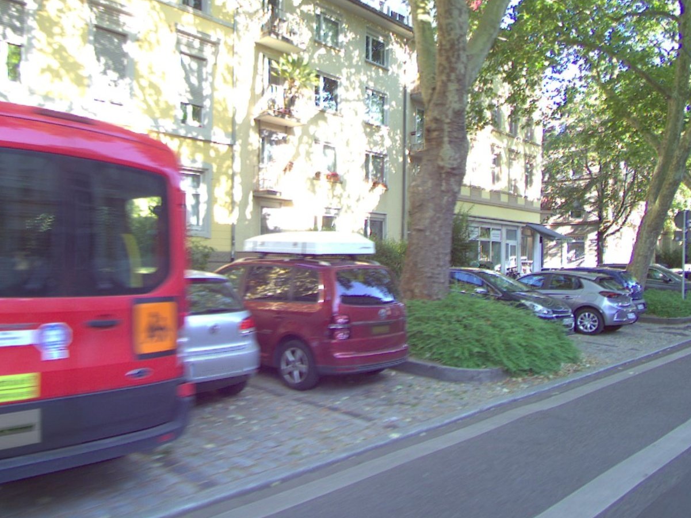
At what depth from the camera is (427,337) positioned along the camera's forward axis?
9199 millimetres

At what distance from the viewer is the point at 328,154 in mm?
25248

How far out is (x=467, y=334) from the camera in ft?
29.2

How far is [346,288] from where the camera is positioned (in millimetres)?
7662

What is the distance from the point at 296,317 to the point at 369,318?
923 mm

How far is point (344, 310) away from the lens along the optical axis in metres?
7.04

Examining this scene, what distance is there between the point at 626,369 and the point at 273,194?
1399cm

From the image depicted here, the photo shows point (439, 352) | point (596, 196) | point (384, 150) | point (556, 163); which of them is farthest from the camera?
point (596, 196)

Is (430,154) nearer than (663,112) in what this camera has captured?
Yes

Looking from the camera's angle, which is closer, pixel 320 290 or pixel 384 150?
pixel 320 290

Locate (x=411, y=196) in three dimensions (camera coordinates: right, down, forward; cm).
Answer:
(117, -108, 1064)

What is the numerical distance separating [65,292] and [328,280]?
424 cm

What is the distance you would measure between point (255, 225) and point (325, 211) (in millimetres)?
4185

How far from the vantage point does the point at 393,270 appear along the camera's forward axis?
802 centimetres

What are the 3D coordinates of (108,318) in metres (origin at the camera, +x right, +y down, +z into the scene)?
(-1.50, 0.36, 3.44)

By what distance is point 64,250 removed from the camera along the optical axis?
3.20 m

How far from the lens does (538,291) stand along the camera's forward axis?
505 inches

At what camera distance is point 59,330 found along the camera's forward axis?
3.19 m

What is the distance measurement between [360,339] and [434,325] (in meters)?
2.44

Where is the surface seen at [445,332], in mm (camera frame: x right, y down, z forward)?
(1495, 1074, 9039)

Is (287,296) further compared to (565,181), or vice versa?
(565,181)

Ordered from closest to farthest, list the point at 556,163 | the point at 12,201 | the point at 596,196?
the point at 12,201 < the point at 556,163 < the point at 596,196

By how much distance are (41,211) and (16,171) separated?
12.8 inches
